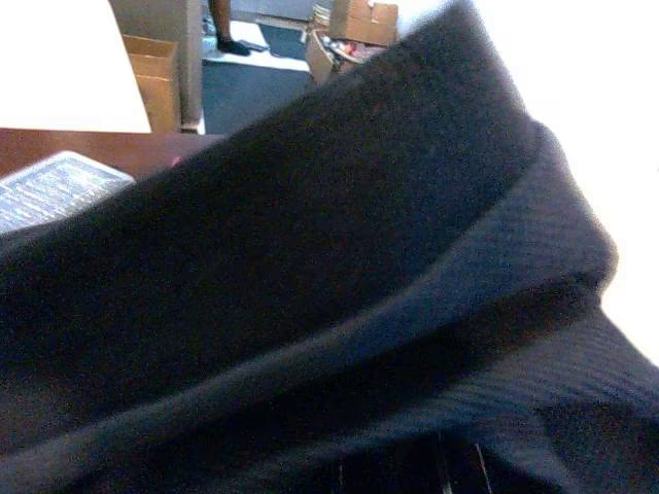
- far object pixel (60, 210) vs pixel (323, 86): Pixel (60, 210).
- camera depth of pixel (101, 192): 352 millimetres.
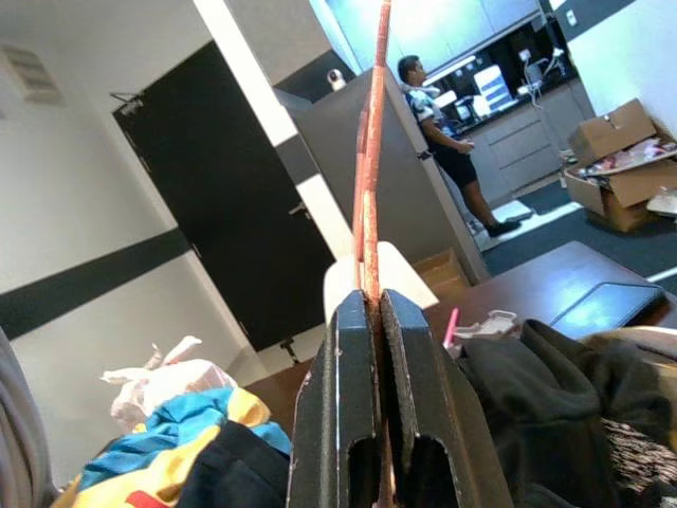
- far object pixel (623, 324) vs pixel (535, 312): Pixel (535, 312).
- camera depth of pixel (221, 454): 300 millimetres.
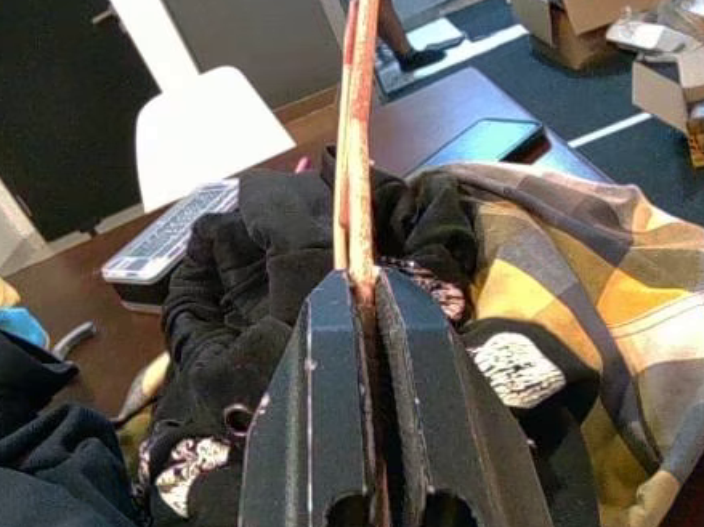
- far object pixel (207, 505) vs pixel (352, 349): Pixel (207, 505).
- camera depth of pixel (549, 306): 274 millimetres.
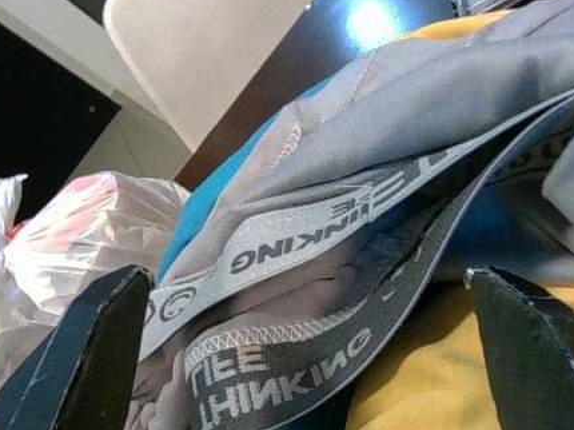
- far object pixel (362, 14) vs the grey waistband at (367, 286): Pixel (362, 14).
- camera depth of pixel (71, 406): 70 millimetres.
